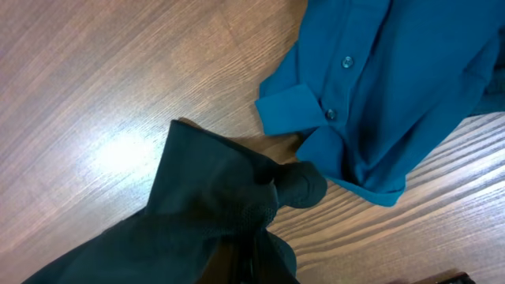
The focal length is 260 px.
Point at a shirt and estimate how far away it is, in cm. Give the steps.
Position in the image: (375, 85)
Edge pixels: (301, 24), (464, 117)
Span in pixels = sqrt((464 - 301)^2 + (117 - 24)^2) = 188 px
Physical span ≈ 18.4 cm
Distance from the camera = focal length * physical span / span in pixels = 260 * 18.4 / 188 = 25.4 cm
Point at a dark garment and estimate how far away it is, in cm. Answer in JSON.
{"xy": [218, 181], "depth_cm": 35.6}
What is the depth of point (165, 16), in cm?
36.3
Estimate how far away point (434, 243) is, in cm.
31.4
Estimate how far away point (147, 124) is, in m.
0.394
